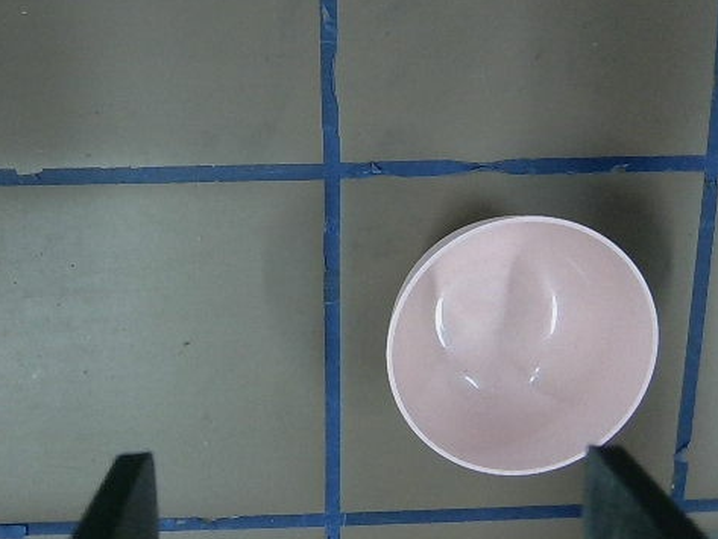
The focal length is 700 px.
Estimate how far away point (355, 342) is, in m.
0.448
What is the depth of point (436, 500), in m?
0.474
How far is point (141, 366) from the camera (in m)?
0.443
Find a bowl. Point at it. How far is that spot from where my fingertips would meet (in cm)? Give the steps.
Where the fingertips would meet: pixel (366, 470), depth ~ 16.0 cm
Bowl: pixel (521, 343), depth ~ 44.5 cm
Ahead = object depth - fingertip depth = 44.5 - 16.0 = 28.5 cm
Right of the fingertips ~ 11.8 cm
Down from the fingertips ~ 2.7 cm
Distance = sqrt(ahead**2 + right**2 + down**2) = sqrt(28.5**2 + 11.8**2 + 2.7**2) = 31.0 cm
